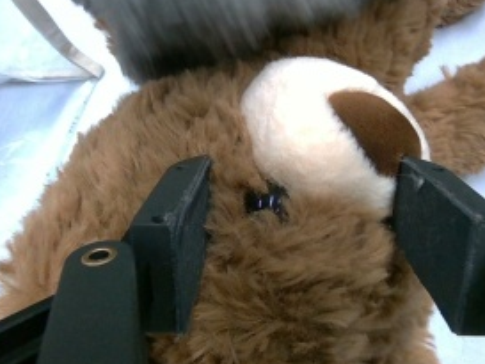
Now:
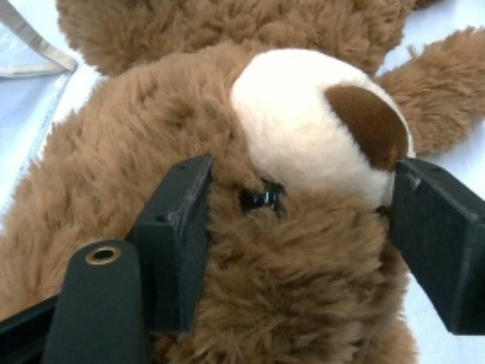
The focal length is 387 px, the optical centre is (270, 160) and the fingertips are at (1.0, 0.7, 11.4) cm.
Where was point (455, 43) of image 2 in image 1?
out of view
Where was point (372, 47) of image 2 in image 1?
[396, 57]
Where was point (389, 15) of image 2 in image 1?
[415, 24]
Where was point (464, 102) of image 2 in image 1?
out of view
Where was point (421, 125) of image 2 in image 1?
[454, 142]
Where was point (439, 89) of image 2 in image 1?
[475, 108]
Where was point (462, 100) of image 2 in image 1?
out of view
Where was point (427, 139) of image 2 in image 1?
[458, 157]
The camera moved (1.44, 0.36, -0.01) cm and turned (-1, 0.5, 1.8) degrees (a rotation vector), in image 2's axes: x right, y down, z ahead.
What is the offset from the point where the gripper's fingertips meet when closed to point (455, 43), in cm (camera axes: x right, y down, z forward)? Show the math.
Same point in image 1: out of view, so can't triangulate
Depth ≈ 17.9 cm
Right of the camera = (x - centre x) * depth / focal length = (455 - 270) * 17.9 / 387 = 8.6 cm
Down from the camera = (y - centre y) * depth / focal length = (43 - 160) * 17.9 / 387 = -5.4 cm
From the fingertips = (right, down, depth) - fingertips = (8.6, -5.4, 17.9) - (1.0, 0.7, 11.4) = (7.6, -6.1, 6.5) cm
Between the fingers? no
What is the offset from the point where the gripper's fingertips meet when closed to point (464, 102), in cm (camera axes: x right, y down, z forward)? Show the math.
Same point in image 1: out of view, so can't triangulate
Depth ≈ 17.8 cm
Right of the camera = (x - centre x) * depth / focal length = (464 - 270) * 17.8 / 387 = 8.9 cm
Down from the camera = (y - centre y) * depth / focal length = (102 - 160) * 17.8 / 387 = -2.7 cm
From the fingertips = (right, down, depth) - fingertips = (8.9, -2.7, 17.8) - (1.0, 0.7, 11.4) = (7.9, -3.4, 6.4) cm
Between the fingers? no
